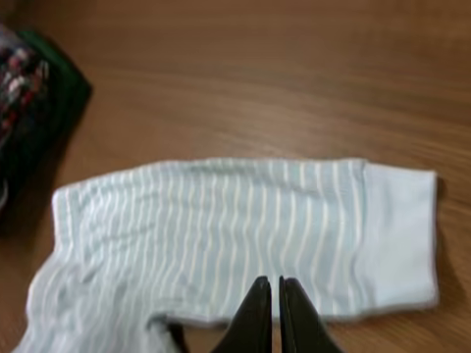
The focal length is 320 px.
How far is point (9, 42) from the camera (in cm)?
31.7
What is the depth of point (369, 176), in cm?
17.6
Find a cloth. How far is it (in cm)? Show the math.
Position in the image: (175, 228)
Edges: (223, 159), (226, 319)
Apparent span = √((226 - 223)² + (319 - 159)²) = 160 px
Real span ≈ 10.5 cm
Depth = focal length × real span / apparent span = 320 × 10.5 / 160 = 21.0 cm
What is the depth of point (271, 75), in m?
0.23
